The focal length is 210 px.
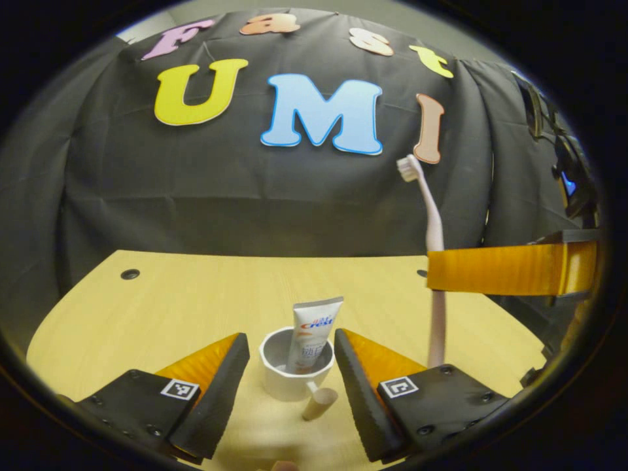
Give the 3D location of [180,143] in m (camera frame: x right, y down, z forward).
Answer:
(-0.419, -0.346, 0.513)

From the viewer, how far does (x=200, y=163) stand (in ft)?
1.80

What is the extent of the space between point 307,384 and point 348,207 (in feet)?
1.96

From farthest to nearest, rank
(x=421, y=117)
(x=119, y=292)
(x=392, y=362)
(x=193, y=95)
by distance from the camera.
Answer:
(x=421, y=117) → (x=193, y=95) → (x=119, y=292) → (x=392, y=362)

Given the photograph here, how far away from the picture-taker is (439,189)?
2.192 feet

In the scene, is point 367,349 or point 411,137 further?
point 411,137

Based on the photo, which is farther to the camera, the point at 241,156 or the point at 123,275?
the point at 241,156

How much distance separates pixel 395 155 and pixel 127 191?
3.174 ft

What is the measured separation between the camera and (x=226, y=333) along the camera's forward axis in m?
0.31

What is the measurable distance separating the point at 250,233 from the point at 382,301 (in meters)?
0.45

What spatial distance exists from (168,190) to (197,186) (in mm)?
111

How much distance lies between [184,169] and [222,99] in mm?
295

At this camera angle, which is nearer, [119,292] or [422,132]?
[119,292]

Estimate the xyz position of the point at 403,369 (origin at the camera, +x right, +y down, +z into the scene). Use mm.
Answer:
(51, 79, 82)

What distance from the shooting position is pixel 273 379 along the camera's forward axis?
17.9 centimetres

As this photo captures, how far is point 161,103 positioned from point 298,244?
77.2 cm

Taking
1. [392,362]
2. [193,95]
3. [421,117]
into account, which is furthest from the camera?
[421,117]

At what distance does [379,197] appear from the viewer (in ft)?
2.27

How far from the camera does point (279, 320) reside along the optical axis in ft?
1.22

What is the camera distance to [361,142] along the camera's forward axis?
2.021 feet

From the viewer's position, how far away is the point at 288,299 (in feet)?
1.47

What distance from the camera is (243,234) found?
642 mm

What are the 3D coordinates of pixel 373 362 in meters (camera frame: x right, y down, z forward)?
(0.036, 0.080, 0.094)
